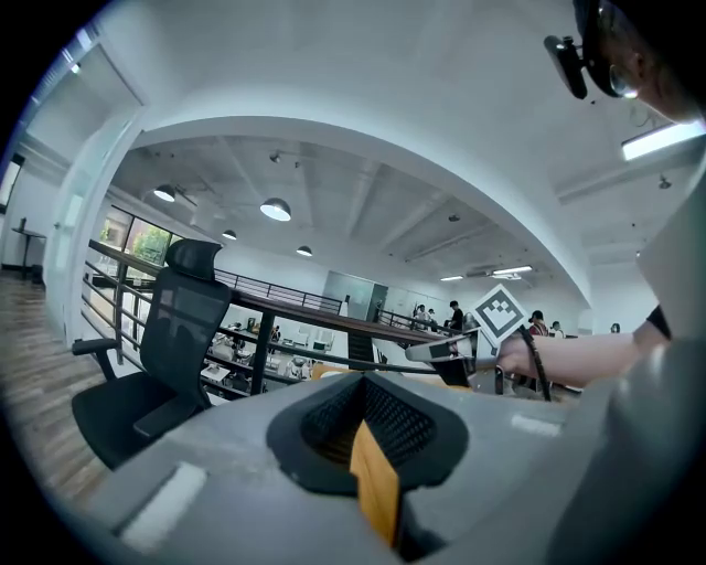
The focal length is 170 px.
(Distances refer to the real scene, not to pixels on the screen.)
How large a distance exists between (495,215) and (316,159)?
3143 mm

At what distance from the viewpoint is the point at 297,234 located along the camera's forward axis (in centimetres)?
576.1

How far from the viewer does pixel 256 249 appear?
18.812 ft

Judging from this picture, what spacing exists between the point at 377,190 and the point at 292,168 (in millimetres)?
1879

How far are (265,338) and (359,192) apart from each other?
3634 millimetres

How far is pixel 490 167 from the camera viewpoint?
1.075m

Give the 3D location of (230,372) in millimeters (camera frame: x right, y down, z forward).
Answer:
(-3718, 2505, 3853)

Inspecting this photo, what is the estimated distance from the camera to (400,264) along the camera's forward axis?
6675 millimetres

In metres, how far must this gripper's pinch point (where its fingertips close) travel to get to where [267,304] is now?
0.798

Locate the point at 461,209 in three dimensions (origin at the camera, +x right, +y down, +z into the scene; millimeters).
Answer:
(2180, -1629, 2953)

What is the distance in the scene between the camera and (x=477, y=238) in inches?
141.79

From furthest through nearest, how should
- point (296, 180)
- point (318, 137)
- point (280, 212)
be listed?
point (296, 180), point (280, 212), point (318, 137)

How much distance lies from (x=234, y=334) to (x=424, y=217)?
13.597 feet

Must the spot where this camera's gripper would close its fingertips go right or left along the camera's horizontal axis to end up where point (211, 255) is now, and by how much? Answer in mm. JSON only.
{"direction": "left", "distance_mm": 624}

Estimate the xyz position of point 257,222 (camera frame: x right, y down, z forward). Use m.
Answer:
(-3.670, -2.390, 5.378)

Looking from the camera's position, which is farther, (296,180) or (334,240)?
(334,240)

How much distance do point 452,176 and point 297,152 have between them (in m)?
2.928

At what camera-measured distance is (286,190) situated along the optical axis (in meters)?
3.758

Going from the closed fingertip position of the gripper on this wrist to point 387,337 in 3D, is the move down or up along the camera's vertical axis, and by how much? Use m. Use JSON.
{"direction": "down", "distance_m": 0.221}

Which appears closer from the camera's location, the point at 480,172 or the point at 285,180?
the point at 480,172

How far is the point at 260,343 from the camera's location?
765mm

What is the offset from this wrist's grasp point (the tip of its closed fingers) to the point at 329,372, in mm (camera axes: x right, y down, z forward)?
(-124, 304, 535)

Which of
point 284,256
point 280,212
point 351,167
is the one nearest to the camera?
point 280,212

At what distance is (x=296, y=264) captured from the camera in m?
6.059

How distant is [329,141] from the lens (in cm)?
95.7

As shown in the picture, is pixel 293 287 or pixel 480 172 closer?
pixel 480 172

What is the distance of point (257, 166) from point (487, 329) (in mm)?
4518
